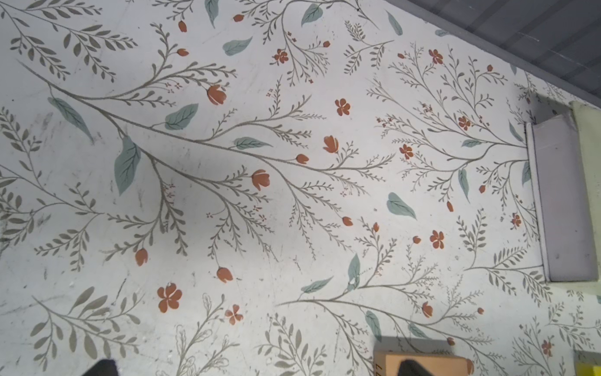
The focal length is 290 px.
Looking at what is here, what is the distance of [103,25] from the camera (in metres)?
0.211

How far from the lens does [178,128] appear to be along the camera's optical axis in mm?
214

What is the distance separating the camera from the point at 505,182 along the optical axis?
1.131ft

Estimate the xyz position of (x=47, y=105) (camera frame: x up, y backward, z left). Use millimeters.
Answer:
(53, -179, 172)

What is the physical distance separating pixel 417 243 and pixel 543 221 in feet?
0.543

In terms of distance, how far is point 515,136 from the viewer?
0.374m

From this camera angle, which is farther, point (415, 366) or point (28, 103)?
point (28, 103)

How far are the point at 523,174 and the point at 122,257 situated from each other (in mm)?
402

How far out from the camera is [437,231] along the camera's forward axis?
28.9 cm

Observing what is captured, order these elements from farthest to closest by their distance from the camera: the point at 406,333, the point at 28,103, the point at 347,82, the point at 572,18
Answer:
1. the point at 572,18
2. the point at 347,82
3. the point at 406,333
4. the point at 28,103

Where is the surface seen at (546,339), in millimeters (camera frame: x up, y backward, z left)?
(-135, -305, -228)

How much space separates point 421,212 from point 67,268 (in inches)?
11.15

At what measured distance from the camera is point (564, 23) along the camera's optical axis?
41.8cm

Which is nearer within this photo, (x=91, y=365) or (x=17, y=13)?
(x=91, y=365)

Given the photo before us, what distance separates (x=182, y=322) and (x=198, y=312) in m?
0.012

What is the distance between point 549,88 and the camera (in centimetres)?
42.9

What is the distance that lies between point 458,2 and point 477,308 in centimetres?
33.8

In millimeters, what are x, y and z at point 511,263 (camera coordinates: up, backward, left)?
(-70, -314, -200)

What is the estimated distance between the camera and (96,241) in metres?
0.169

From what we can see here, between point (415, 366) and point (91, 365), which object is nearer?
point (415, 366)

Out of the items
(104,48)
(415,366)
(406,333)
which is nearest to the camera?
(415,366)

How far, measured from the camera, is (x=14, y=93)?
173mm

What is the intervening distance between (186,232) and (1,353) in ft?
0.391
